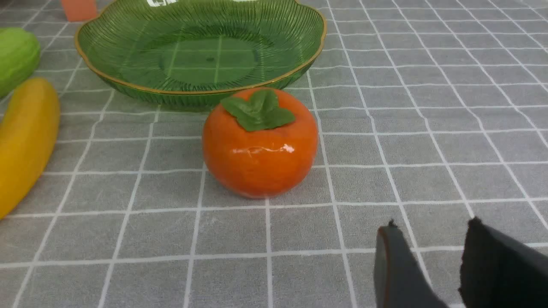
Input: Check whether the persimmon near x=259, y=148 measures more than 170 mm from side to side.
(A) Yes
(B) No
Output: (B) No
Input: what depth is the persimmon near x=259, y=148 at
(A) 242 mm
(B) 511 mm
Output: (A) 242 mm
